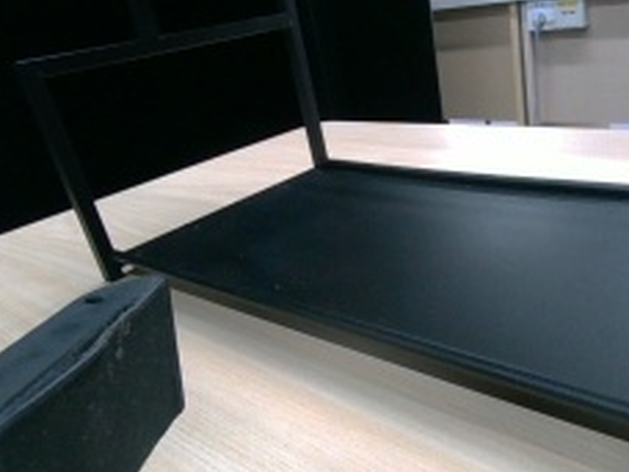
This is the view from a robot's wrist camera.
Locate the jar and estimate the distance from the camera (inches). No jar in view, so I can't say.
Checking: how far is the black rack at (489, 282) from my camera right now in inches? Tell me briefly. 11.5 inches from the camera.
